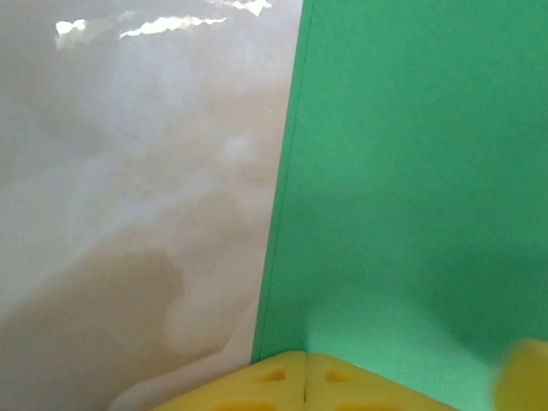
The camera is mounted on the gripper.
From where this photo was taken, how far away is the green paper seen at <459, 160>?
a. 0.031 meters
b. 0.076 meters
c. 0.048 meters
b. 0.076 meters
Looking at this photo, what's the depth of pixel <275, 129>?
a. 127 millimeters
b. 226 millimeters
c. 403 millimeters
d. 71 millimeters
d. 71 millimeters
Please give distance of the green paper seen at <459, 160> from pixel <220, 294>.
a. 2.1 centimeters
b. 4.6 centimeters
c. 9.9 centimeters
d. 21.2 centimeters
b. 4.6 centimeters
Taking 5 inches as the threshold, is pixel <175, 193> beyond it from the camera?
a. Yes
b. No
b. No
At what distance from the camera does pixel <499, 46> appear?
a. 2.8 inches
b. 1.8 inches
a. 2.8 inches
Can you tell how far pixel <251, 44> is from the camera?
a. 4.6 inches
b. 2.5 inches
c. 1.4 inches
b. 2.5 inches
